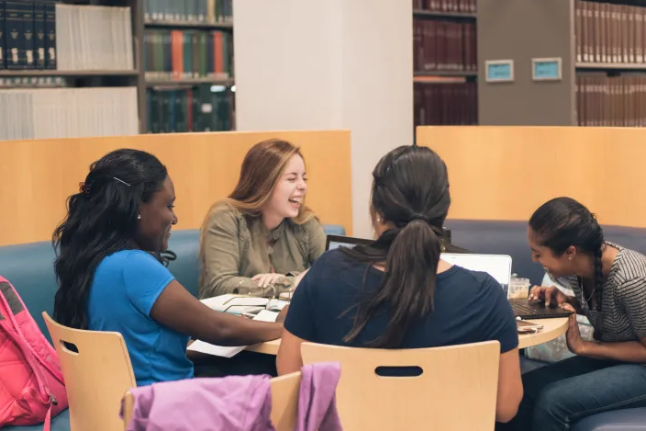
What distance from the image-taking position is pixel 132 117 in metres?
5.49

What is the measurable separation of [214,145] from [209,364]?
106 cm

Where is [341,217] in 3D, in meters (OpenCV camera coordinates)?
(0.08, 0.01, 4.01)

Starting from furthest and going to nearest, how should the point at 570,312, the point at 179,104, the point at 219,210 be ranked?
the point at 179,104
the point at 219,210
the point at 570,312

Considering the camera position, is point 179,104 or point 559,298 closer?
point 559,298

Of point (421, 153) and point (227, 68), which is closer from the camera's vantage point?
point (421, 153)

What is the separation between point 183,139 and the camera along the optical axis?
3625 mm

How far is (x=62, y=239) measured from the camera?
2450mm

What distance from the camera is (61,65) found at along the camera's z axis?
5170mm

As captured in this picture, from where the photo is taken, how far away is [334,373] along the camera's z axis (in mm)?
1624

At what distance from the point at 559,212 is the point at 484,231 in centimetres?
89

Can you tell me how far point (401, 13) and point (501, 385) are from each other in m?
2.60

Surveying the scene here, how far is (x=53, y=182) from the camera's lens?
3336 mm

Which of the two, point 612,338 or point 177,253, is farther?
point 177,253

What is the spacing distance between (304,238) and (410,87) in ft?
4.07

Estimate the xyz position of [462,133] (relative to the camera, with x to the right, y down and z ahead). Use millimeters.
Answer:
(563, -328, 3807)

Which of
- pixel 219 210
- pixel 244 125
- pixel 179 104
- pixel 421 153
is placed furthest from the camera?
pixel 179 104

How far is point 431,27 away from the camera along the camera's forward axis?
670cm

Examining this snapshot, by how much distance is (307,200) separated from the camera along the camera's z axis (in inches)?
154

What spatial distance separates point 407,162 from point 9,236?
1743mm

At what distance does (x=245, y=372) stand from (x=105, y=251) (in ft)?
2.46

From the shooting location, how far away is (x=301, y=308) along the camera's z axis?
2047 mm

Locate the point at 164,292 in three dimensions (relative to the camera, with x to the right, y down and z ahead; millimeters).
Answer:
(-383, 186, 2315)
